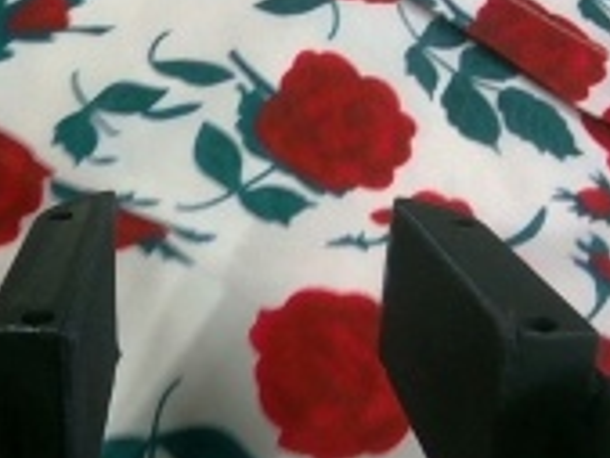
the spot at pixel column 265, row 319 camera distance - 14 cm
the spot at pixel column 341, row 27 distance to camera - 17 cm
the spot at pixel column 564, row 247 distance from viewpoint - 16 cm
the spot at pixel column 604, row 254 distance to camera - 16 cm
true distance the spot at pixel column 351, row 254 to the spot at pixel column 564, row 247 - 4 cm
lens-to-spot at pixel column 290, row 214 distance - 15 cm
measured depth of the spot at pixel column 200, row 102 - 15 cm
